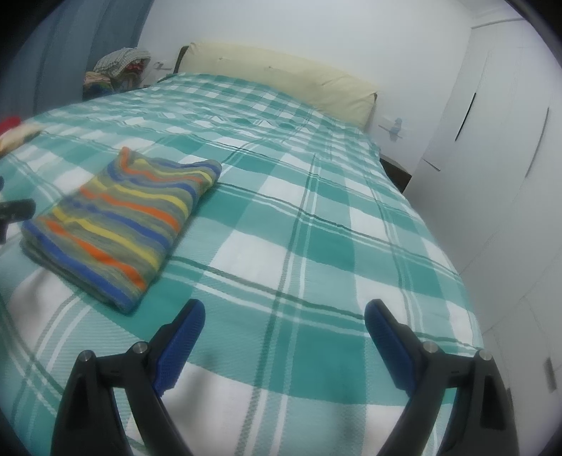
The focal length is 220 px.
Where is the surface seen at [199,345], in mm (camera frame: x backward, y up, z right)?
(-135, -85, -60)

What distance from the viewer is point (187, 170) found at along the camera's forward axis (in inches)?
11.59

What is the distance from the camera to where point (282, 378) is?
5.24 inches

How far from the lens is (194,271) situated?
19.1cm

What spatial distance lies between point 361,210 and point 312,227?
0.147 m

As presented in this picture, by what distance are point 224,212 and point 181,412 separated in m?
0.231

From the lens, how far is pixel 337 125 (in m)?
1.292

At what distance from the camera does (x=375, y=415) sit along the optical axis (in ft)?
0.369

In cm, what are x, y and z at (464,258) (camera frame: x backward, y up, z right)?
(-89.1, -15.2, 102.5)

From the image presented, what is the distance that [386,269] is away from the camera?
0.275 metres

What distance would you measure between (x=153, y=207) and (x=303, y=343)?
0.663 feet

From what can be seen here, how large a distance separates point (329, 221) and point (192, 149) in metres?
0.311

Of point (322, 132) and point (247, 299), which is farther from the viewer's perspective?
point (322, 132)

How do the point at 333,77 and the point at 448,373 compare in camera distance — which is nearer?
the point at 448,373

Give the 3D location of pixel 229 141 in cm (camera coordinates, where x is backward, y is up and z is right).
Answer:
(-49.6, 21.3, -12.6)

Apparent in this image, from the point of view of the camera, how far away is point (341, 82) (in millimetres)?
1301

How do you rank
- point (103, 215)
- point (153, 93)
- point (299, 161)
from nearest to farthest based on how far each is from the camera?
point (103, 215)
point (299, 161)
point (153, 93)

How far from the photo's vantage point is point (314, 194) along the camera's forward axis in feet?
1.266

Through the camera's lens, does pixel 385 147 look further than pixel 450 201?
Yes

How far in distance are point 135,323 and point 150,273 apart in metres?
0.049

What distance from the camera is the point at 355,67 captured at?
130.3 cm

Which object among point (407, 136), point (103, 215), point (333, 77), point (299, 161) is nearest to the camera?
point (103, 215)

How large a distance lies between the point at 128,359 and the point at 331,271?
8.75 inches
